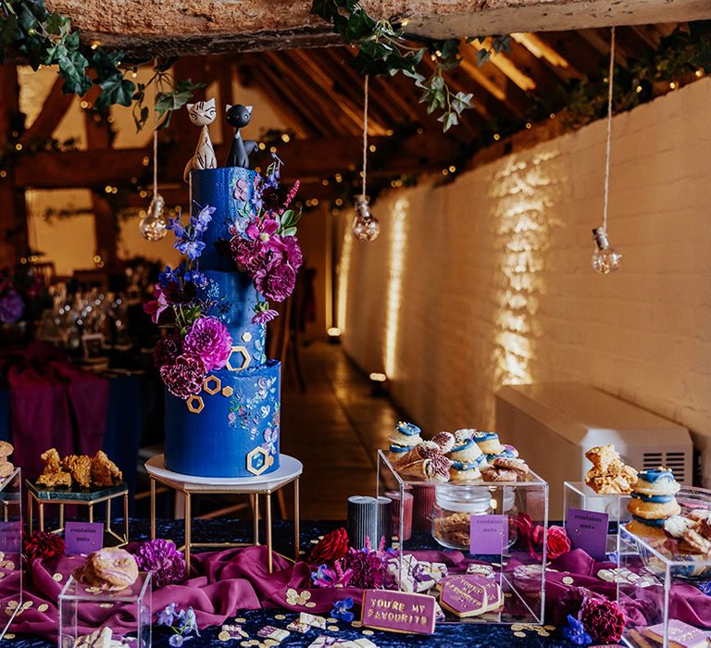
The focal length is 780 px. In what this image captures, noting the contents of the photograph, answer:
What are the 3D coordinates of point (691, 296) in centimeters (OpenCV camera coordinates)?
(105, -9, 244)

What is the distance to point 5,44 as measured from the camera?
1773 mm

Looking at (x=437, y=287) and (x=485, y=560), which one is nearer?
(x=485, y=560)

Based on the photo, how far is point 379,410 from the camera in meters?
7.45

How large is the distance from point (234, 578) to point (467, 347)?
3856mm

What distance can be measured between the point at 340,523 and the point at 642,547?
92 cm

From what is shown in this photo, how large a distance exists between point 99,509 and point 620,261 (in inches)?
92.8

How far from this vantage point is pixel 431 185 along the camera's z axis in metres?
6.70

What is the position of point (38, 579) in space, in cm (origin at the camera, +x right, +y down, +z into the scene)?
(-67, 54, 166)

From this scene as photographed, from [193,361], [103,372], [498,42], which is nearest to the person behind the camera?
[193,361]

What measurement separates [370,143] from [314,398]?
3093 millimetres

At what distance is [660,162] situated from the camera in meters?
2.66

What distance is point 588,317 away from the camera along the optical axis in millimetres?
3297

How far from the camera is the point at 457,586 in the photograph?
1.65 m

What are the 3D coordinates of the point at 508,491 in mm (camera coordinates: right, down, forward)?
(311, 339, 1584)

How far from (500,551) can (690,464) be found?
1.06 metres

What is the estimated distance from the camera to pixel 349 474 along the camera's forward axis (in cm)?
517

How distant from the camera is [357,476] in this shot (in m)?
5.13

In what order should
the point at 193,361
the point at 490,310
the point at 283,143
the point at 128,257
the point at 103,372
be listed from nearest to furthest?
1. the point at 193,361
2. the point at 103,372
3. the point at 490,310
4. the point at 283,143
5. the point at 128,257

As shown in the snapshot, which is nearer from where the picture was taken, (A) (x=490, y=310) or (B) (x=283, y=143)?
(A) (x=490, y=310)

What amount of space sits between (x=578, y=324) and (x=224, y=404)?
2.15 m

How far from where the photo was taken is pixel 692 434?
248 cm

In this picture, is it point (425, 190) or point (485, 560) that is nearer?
point (485, 560)
